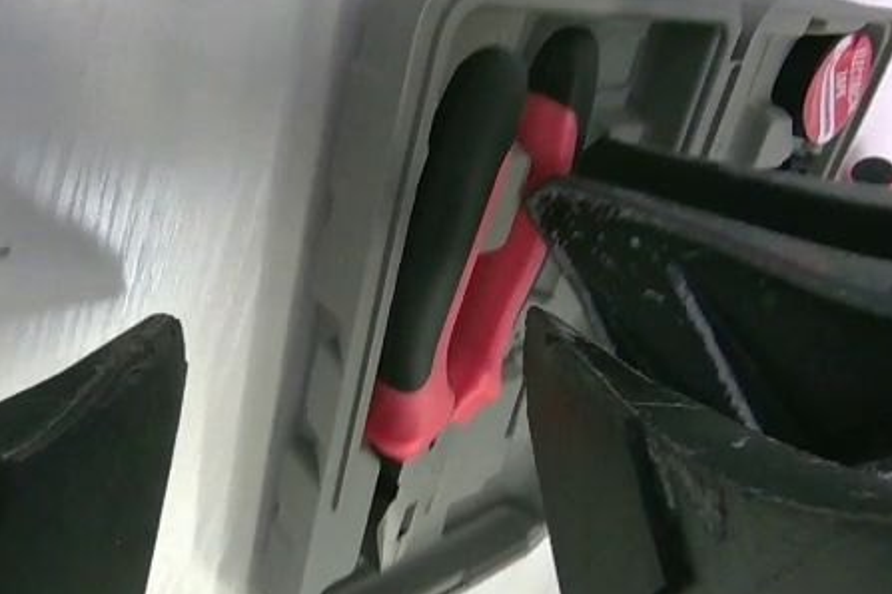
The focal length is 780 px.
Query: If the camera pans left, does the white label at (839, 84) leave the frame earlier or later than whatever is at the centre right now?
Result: earlier
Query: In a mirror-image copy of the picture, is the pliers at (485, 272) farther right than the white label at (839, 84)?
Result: yes
